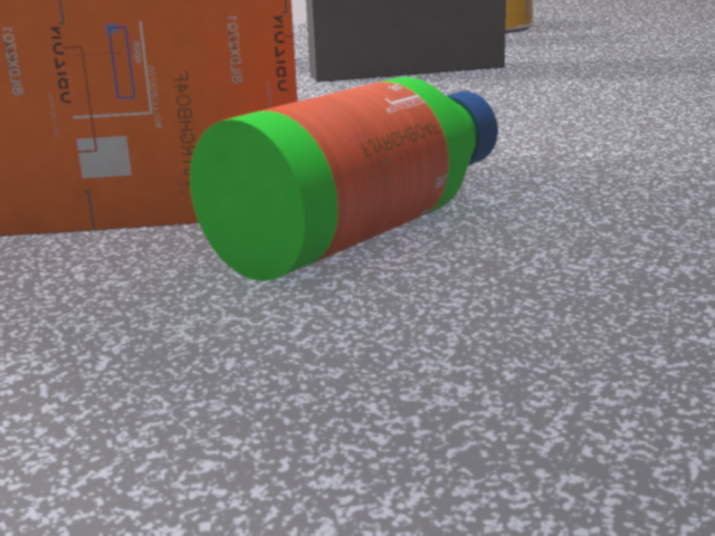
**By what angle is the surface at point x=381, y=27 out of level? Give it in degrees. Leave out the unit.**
90

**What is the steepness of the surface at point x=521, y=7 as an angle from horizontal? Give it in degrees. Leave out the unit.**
90

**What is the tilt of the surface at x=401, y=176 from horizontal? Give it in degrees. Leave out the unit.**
88

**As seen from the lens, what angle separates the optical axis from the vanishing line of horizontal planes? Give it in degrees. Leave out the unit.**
21

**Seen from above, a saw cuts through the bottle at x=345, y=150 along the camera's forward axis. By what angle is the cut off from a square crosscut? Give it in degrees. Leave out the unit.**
50

